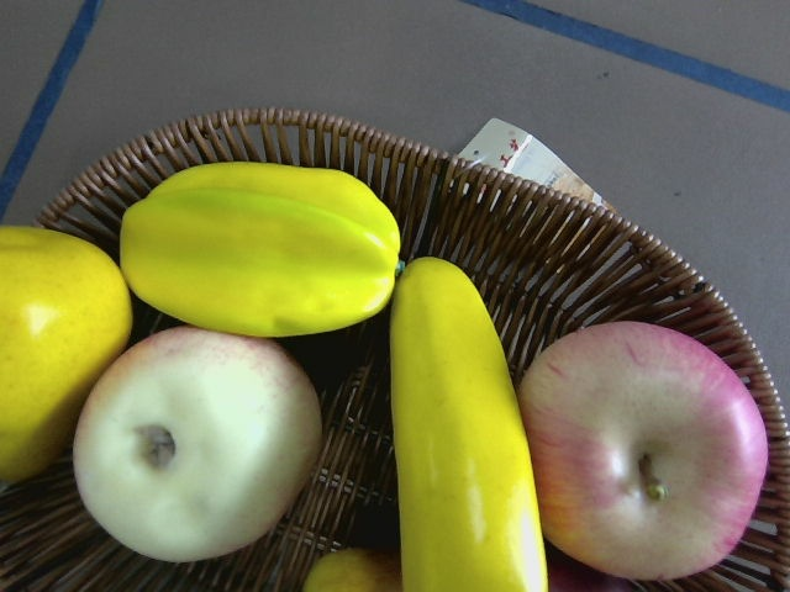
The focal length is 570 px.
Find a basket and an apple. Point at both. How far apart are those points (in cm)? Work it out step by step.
Basket: at (558, 264), depth ≈ 23.2 cm
Apple: at (199, 437), depth ≈ 17.7 cm
Offset in the image plane ≈ 13.9 cm
Depth offset = 23.2 - 17.7 = 5.5 cm
Distance = sqrt(offset in the image plane^2 + depth offset^2) = sqrt(13.9^2 + 5.5^2) = 14.9 cm
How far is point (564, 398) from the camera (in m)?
0.17
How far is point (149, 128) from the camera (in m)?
0.27
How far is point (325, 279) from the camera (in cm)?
19.3
